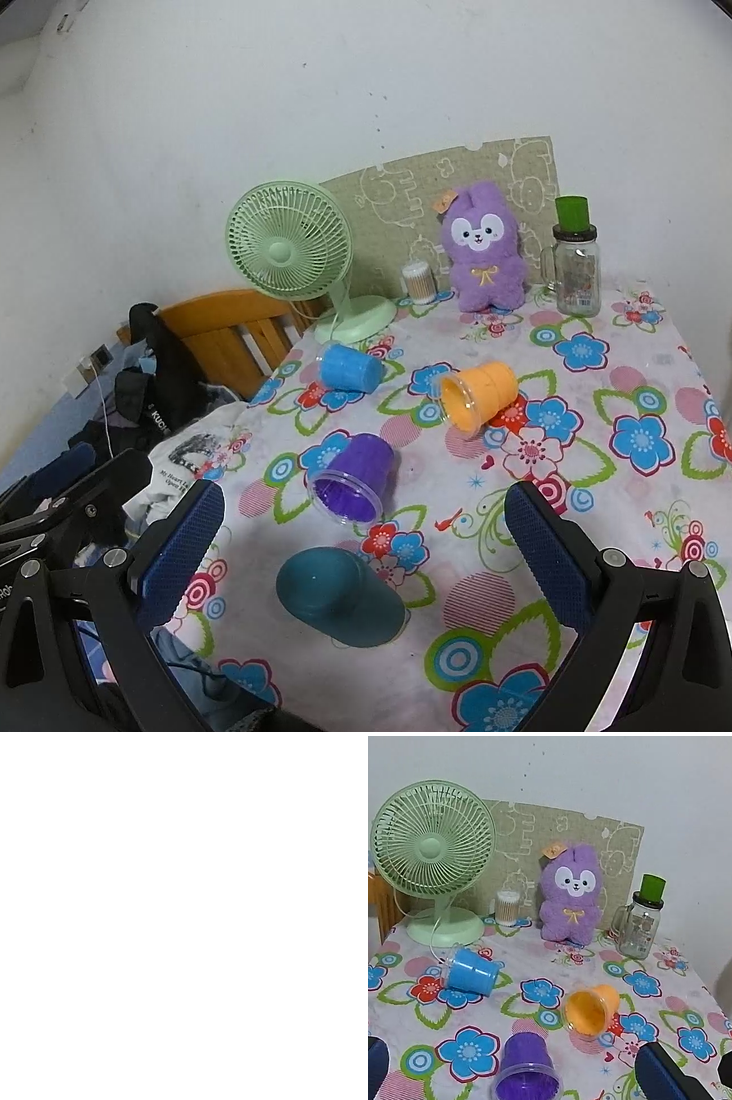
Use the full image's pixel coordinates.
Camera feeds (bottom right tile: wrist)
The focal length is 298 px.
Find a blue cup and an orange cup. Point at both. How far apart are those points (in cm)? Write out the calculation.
Blue cup: pixel (471, 970), depth: about 45.6 cm
Orange cup: pixel (590, 1009), depth: about 44.1 cm
Difference across the image: about 19.3 cm
Depth difference = 45.6 - 44.1 = 1.5 cm
Total distance = sqrt(difference across the image^2 + depth difference^2) = sqrt(19.3^2 + 1.5^2) = 19.4 cm
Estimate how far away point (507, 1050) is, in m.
0.337
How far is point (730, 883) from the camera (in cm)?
68.0
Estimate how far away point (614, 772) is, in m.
0.561
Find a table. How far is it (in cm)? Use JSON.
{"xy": [690, 984], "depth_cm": 57.0}
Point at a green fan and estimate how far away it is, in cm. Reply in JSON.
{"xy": [434, 863], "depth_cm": 47.0}
